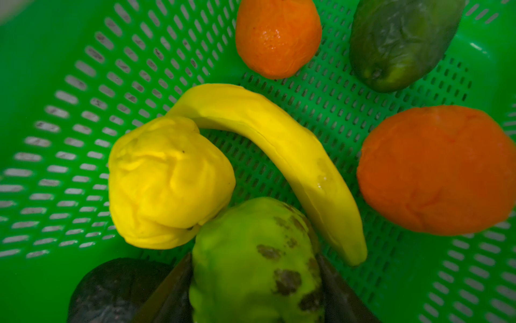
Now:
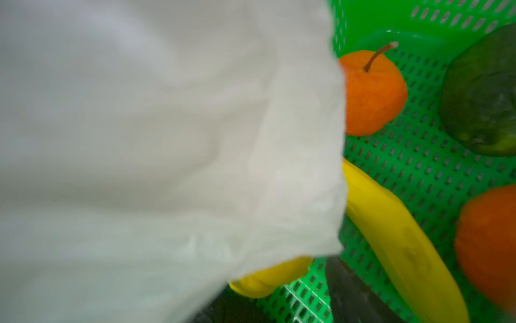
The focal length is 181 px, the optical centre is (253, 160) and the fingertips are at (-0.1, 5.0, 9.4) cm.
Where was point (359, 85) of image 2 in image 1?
[275, 13]
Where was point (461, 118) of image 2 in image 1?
[364, 53]
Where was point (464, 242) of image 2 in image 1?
[363, 168]
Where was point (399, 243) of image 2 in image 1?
[313, 173]
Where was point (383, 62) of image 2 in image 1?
out of view
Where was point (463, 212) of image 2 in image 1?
[363, 142]
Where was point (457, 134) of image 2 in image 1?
[362, 72]
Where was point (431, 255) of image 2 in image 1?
[337, 179]
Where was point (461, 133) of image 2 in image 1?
[364, 70]
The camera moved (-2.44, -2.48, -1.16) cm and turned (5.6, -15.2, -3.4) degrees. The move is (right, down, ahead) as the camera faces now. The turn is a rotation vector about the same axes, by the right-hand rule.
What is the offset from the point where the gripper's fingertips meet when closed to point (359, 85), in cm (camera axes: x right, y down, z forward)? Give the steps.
Match in image 1: (275, 13)
Lens distortion: small
Corrected for the turn = (275, 13) rotated by (-5.6, 15.2, 3.4) degrees = (332, 34)
Parallax in y = 34 - 85 = -51 px
Pixels from centre = 34 - 160 = -126 px
Depth = (focal length * move down - pixels from centre * move ahead) / parallax = (181 * (-2.48) - (-126) * (-1.16)) / (-51) = (-448.88 - 146.16) / (-51) = -595.04 / (-51) = 11.7 cm
Right of the camera: about 6.9 cm
Down from the camera: about -4.5 cm
Offset = (right, down, depth) - fingertips = (6.9, -4.5, 11.7) - (-0.1, 5.0, 9.4) = (7.0, -9.5, 2.3) cm
Is that point where the fingertips would close? no
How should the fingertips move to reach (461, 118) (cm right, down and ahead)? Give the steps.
Match in image 1: (364, 53)
Lens distortion: small
Corrected for the turn = (364, 53) rotated by (-5.6, 15.2, 3.4) degrees = (443, 63)
Parallax in y = 63 - 118 = -55 px
Pixels from centre = 63 - 160 = -97 px
Depth = (focal length * move down - pixels from centre * move ahead) / parallax = (181 * (-2.48) - (-97) * (-1.16)) / (-55) = (-448.88 - 112.52) / (-55) = -561.4 / (-55) = 10.2 cm
Right of the camera: about 11.8 cm
Down from the camera: about -2.2 cm
Offset = (right, down, depth) - fingertips = (11.8, -2.2, 10.2) - (-0.1, 5.0, 9.4) = (11.9, -7.2, 0.8) cm
Is that point where the fingertips would close? no
